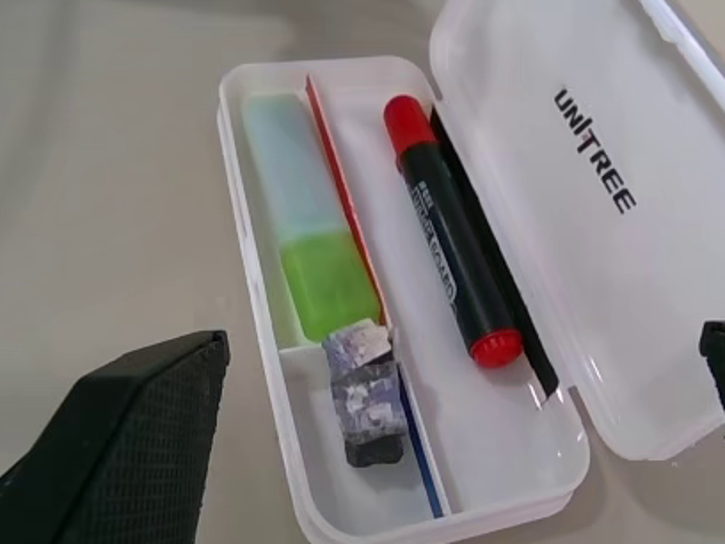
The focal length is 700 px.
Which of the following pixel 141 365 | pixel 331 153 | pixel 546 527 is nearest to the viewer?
pixel 141 365

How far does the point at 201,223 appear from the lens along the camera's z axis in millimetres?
272

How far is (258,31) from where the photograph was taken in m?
0.342

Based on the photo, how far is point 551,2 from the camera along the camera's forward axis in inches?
9.57

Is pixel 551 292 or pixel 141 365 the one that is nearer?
pixel 141 365

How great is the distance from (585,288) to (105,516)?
0.643ft

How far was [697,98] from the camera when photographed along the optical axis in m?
0.189

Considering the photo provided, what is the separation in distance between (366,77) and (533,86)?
8.9cm

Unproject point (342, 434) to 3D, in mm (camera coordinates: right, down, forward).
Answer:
(-6, 49, 211)

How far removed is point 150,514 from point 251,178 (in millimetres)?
222

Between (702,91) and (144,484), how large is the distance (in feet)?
0.580

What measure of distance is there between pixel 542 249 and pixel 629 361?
0.175ft

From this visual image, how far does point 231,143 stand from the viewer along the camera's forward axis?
10.97 inches

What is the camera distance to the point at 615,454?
0.740ft

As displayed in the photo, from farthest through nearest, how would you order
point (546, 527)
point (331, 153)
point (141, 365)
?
point (331, 153) > point (546, 527) > point (141, 365)

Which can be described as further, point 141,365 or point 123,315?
point 123,315

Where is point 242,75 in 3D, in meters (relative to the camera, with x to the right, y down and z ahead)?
(-0.050, -0.082, 0.302)

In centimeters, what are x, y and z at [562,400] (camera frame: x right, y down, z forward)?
(6.6, 4.3, 22.6)

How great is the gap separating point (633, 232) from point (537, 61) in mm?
77

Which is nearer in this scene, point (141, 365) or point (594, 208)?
point (141, 365)

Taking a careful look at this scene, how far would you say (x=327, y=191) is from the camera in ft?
0.885

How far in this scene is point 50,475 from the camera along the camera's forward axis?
0.063 meters

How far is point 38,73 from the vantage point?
31.0cm
